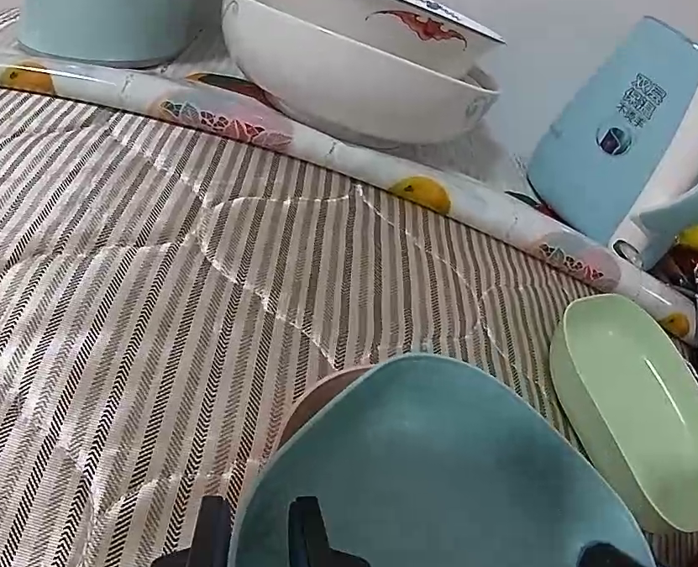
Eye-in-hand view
The estimated depth of the surface at x=6, y=554 from the camera is 11 cm.
The estimated depth of the surface at x=127, y=454 from the camera is 15 cm.
The estimated depth of the surface at x=403, y=532 from the camera is 14 cm.
